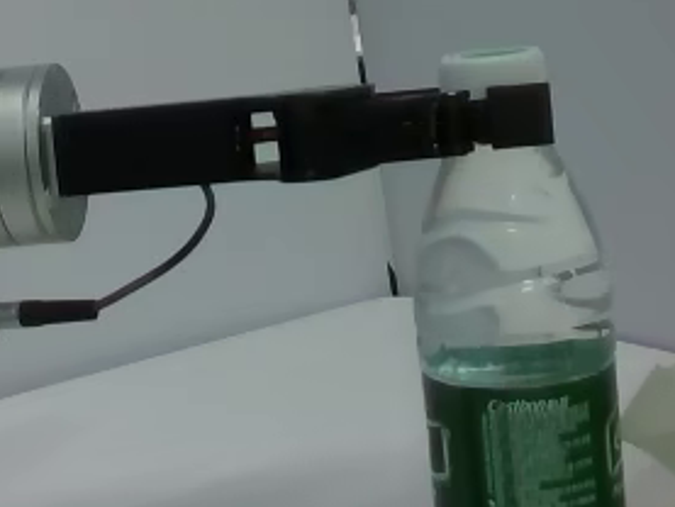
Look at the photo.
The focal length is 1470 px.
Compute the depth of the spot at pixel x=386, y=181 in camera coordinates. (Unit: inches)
38.0 in.
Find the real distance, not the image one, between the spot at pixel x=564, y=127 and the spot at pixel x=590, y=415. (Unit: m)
0.355 m.
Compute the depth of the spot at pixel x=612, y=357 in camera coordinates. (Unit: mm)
470 mm.
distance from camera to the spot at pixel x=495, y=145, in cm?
44.9 cm.
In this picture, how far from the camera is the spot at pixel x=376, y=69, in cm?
94.1 cm.
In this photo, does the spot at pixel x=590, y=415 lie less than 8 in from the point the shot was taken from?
No.
